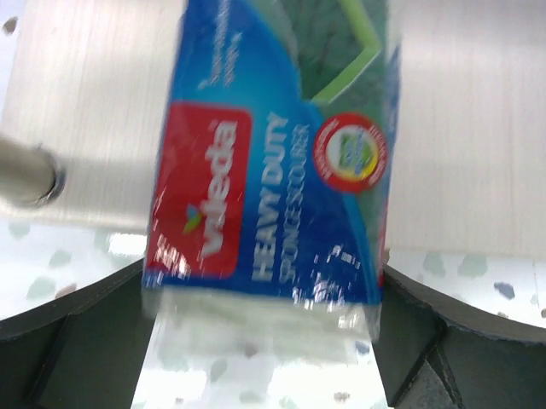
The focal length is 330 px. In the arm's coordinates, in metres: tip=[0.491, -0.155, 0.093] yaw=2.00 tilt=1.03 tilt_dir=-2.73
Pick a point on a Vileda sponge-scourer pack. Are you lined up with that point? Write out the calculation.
Vileda sponge-scourer pack: pixel (268, 221)
Where the gripper would land if lowered straight down: (260, 262)
Gap right in the picture ~ 0.003 m
Gap up in the picture ~ 0.011 m
Picture right, in the arm's axes = (cos(yaw), sin(yaw)) = (cos(2.00), sin(2.00)) = (-0.416, 0.909)
Picture up, in the arm's axes = (-sin(yaw), cos(yaw)) = (-0.909, -0.416)
Move = gap right * picture right + gap up * picture up = 0.003 * (-0.416, 0.909) + 0.011 * (-0.909, -0.416) = (-0.011, -0.002) m
Goal = tip + move = (0.491, -0.155) + (-0.011, -0.002) = (0.480, -0.157) m
Length of the move = sqrt((-0.011)**2 + (-0.002)**2) = 0.011 m
Lined up (within 0.02 m)? 0.011 < 0.02, so yes
